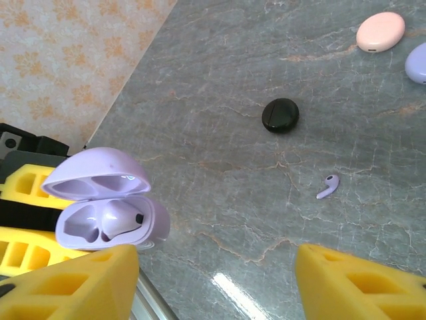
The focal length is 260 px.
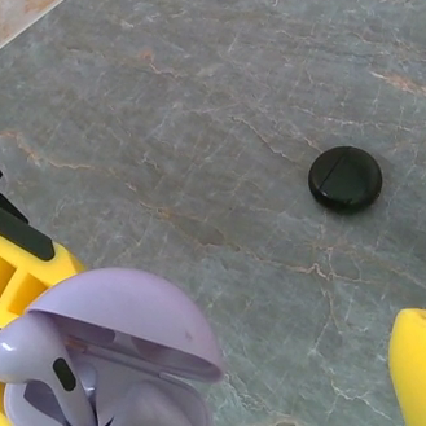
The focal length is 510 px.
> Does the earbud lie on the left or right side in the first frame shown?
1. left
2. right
2
